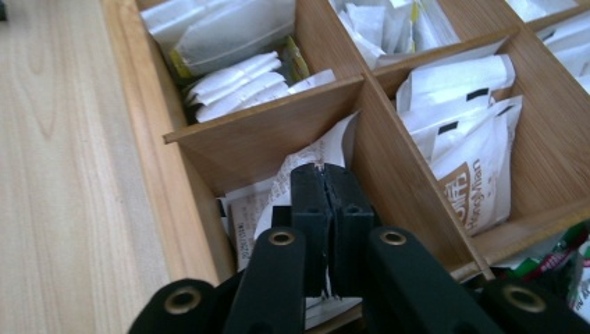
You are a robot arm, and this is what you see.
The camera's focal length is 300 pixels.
The divider at (x=265, y=128) sits eleven centimetres from the camera.
In the real scene, the spot at pixel (x=565, y=107) and the spot at pixel (x=24, y=206) are separated by twenty-five centimetres, point to point.
Between the spot at pixel (x=448, y=262) and the spot at pixel (x=565, y=107), the nearer to the camera turns out to be the spot at pixel (x=448, y=262).
From the viewpoint of this photo, the spot at pixel (x=105, y=36) is twenty centimetres away.
